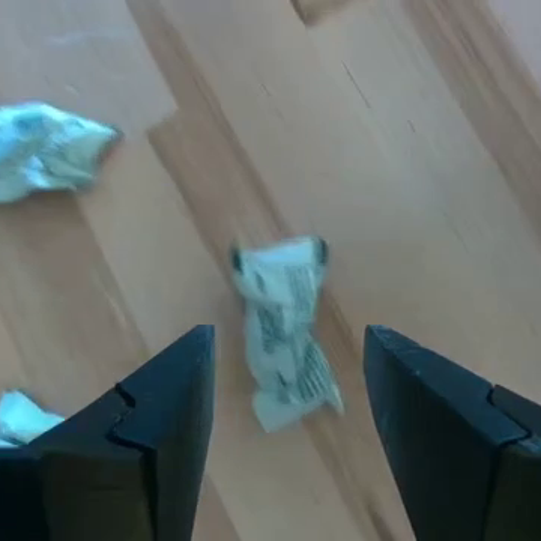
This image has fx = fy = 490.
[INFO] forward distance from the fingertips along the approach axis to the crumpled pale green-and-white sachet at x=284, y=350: 0.019 m.
